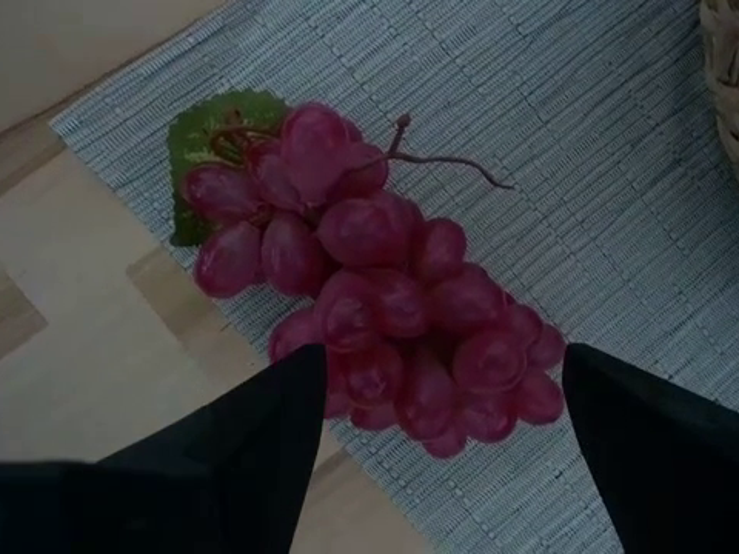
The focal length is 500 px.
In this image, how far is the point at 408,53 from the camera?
17.2 cm

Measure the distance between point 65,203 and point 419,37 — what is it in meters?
0.129

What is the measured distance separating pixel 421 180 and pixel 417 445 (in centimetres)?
9.3

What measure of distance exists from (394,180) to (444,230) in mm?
34

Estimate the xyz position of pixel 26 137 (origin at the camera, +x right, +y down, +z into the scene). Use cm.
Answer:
(-10.8, -4.4, 16.6)

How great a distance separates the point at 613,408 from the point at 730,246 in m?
0.142

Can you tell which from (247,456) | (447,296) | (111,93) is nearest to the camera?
(247,456)

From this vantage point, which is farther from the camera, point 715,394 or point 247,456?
point 715,394

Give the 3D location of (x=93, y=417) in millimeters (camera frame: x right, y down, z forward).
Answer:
(-90, 46, 169)

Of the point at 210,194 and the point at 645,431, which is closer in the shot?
the point at 645,431

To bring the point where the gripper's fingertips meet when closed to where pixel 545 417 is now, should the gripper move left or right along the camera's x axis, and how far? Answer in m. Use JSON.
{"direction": "right", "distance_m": 0.036}

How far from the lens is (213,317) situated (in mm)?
170

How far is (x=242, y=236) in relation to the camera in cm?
13.9

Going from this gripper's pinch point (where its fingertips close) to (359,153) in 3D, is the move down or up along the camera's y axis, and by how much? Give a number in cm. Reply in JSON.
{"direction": "up", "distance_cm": 5.3}

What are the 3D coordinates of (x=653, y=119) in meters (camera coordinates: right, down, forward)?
(0.106, -0.059, 0.177)

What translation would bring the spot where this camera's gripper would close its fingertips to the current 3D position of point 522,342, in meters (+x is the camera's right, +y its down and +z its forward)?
(0.026, -0.001, 0.032)

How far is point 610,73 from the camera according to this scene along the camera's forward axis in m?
0.176

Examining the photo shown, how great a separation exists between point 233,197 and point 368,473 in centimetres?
10.3

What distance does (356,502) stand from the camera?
17.4 centimetres

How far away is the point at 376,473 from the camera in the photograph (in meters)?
0.174

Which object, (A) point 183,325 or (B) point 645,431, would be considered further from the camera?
(A) point 183,325

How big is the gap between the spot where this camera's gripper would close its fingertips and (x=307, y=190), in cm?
5.9

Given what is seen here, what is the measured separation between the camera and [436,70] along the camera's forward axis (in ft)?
0.566

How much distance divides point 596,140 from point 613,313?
0.064m

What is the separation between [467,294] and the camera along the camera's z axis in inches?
5.47

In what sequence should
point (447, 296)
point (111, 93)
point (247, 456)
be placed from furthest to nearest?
1. point (111, 93)
2. point (447, 296)
3. point (247, 456)

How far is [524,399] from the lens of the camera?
147 mm
